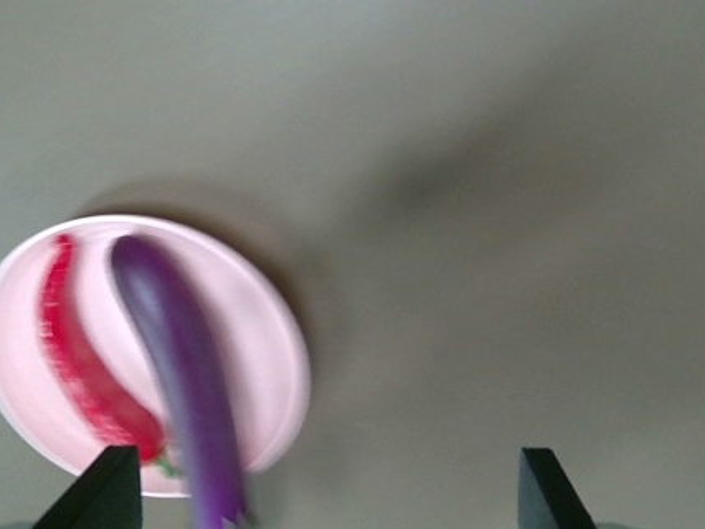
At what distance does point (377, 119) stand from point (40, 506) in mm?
393

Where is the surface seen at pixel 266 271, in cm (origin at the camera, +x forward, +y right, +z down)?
(39.6, -5.2, 0.4)

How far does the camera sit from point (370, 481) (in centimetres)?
46.4

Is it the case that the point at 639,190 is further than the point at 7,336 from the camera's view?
No

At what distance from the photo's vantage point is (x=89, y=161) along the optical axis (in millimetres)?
372

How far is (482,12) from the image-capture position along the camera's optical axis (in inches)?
12.54

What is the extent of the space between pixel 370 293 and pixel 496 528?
0.211 metres

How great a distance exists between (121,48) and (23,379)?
225 mm

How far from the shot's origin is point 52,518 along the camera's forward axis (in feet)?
0.400

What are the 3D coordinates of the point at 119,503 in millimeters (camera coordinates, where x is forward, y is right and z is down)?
(143, -50, 51)

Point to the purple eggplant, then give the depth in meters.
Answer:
(182, 394), 0.376 meters

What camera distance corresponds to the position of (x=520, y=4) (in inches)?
12.40

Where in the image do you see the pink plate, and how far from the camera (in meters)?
(14, 329), 0.409 meters

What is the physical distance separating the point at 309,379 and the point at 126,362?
12.1 cm

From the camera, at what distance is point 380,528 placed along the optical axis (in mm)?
483

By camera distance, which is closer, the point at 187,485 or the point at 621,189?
the point at 621,189

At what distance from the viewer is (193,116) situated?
0.355 m

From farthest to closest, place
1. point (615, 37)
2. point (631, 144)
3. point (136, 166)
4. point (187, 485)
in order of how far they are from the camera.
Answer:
point (187, 485) → point (136, 166) → point (631, 144) → point (615, 37)

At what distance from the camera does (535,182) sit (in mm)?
357
